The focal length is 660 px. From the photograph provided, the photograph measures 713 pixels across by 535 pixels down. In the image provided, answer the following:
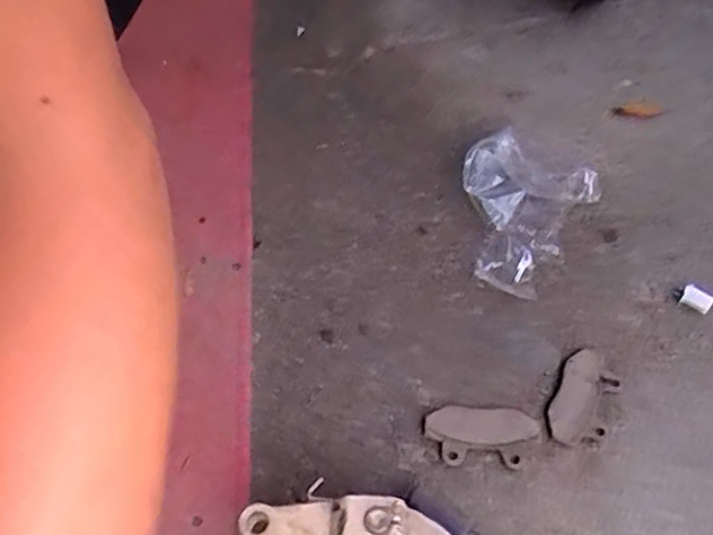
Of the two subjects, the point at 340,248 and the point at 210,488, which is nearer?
the point at 210,488

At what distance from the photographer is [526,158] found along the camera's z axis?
529mm

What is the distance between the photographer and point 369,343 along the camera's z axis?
471 mm

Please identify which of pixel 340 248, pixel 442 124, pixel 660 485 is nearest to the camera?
pixel 660 485

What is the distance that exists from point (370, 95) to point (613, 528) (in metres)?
0.42

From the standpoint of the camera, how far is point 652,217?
504 millimetres

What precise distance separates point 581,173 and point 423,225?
0.411 ft

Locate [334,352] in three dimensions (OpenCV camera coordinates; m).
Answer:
(-0.016, 0.061, 0.469)

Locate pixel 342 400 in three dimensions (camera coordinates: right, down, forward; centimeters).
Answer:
(-1.0, 9.0, 44.7)

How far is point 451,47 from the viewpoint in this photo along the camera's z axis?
669mm

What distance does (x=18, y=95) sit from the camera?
18.3cm

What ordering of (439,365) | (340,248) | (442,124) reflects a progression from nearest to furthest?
(439,365) → (340,248) → (442,124)

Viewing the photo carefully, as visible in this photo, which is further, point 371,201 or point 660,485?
point 371,201

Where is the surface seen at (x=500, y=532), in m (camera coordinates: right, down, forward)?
(0.086, 0.158, 0.394)

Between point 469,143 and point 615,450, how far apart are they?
0.26 m

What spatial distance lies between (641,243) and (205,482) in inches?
13.95

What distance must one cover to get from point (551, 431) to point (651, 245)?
169mm

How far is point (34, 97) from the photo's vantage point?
186 mm

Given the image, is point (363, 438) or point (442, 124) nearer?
point (363, 438)

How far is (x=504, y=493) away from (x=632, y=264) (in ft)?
0.66

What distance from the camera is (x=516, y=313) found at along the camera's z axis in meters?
0.48

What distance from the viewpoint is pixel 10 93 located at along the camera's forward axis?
0.598 ft

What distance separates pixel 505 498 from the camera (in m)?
0.41
